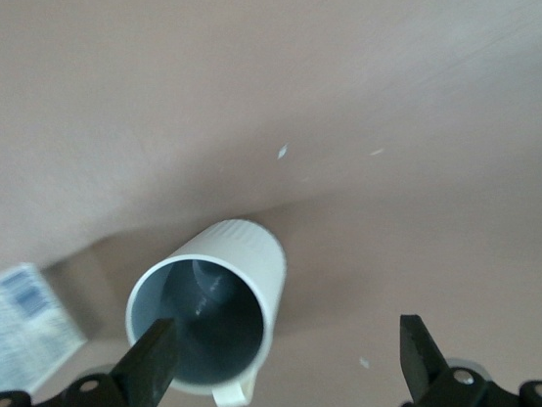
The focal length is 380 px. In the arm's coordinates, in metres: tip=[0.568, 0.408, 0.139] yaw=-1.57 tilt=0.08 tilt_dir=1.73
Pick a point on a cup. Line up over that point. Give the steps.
Cup: pixel (219, 286)
Going straight down, the gripper lands at: (313, 239)
Error right in the image ≈ -0.070 m
Error up in the image ≈ -0.032 m
Image right, in the arm's axes = (cos(yaw), sin(yaw)) = (cos(-1.57), sin(-1.57)) = (0.001, -1.000)
Image up, in the arm's axes = (-sin(yaw), cos(yaw)) = (1.000, 0.001)
Move = error right · image right + error up · image up = -0.070 · (0.001, -1.000) + (-0.032) · (1.000, 0.001) = (-0.032, 0.070) m
Target = tip + move = (0.568, 0.408) + (-0.032, 0.070) = (0.536, 0.478) m
Distance to move = √((-0.032)² + 0.070²) = 0.077 m
Lined up to begin with (within 0.02 m)? 0.077 ≥ 0.02, so no
